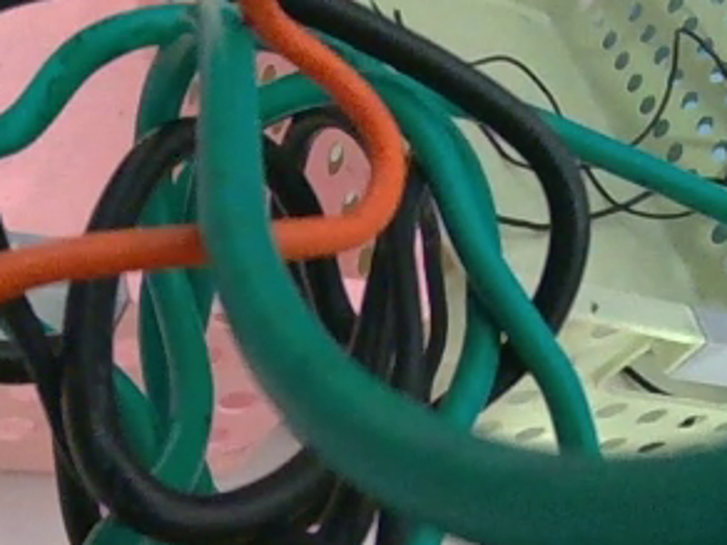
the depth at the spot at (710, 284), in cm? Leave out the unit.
39.4

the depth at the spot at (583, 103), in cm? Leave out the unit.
45.7

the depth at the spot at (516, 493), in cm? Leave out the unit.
4.2

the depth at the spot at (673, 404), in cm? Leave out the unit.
26.1

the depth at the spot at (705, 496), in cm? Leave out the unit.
3.9

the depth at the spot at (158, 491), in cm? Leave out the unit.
6.4

